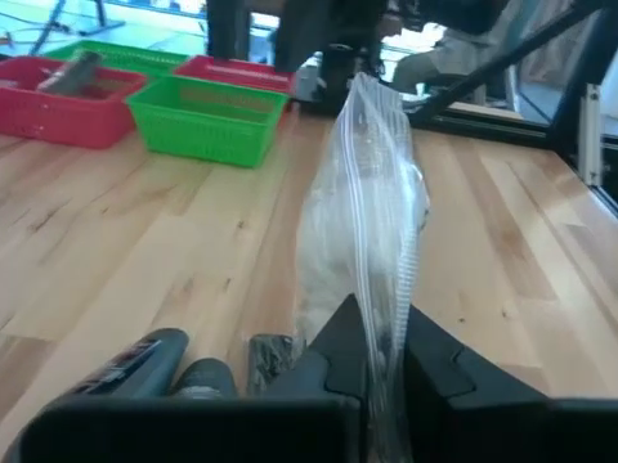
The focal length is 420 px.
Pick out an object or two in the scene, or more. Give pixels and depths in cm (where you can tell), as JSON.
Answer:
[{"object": "sachet", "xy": [363, 219], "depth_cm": 10.3}, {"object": "tubes", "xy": [138, 367], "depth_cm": 21.2}, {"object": "baskets", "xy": [215, 108]}]

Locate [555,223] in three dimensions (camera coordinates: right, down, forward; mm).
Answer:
(274, -9, 443)

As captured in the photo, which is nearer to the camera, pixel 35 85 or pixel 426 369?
pixel 426 369

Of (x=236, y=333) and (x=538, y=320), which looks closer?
(x=236, y=333)

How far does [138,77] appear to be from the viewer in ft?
1.676

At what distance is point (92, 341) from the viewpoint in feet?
0.858

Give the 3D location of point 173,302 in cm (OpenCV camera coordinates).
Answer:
(-9.3, 4.9, 29.4)

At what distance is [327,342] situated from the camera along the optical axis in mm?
75

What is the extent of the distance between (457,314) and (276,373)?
14.9cm

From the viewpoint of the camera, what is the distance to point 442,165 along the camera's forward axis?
0.533m

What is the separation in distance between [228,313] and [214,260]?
59 millimetres

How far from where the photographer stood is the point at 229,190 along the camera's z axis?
16.69 inches

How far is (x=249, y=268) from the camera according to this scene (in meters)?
0.332

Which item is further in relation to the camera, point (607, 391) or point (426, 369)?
point (607, 391)

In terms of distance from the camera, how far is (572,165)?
59.1cm

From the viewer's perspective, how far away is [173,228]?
14.31 inches

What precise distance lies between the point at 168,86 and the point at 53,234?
0.822 feet

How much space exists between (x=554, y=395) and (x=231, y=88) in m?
0.460
